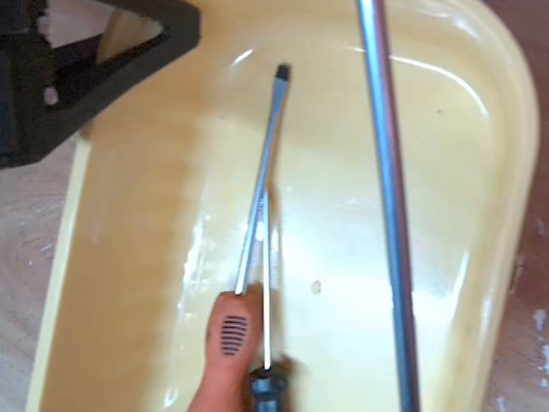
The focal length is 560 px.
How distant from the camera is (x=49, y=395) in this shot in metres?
0.246

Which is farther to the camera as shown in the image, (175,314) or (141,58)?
(175,314)

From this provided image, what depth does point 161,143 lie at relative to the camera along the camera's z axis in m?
0.269

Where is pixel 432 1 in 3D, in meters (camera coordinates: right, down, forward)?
(0.055, -0.067, 0.184)

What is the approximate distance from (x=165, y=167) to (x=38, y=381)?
3.60 inches

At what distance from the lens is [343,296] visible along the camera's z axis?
260 millimetres

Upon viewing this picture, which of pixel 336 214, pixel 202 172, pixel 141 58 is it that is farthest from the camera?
pixel 202 172

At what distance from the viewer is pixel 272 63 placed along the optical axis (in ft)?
0.896

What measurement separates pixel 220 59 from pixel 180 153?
4.5cm

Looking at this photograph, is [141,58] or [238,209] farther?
[238,209]

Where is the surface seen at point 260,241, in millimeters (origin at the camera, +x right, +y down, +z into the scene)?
(-4, 15, 277)

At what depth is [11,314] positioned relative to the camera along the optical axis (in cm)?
37.8

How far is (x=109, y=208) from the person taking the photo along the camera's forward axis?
250mm

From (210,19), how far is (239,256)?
0.103 m

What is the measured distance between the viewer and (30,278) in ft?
1.247

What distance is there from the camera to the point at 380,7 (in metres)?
0.067

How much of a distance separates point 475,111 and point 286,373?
14.0 centimetres

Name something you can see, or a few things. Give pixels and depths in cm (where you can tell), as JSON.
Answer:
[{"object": "storage box", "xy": [518, 107], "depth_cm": 17.3}, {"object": "held screwdriver", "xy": [385, 140]}]
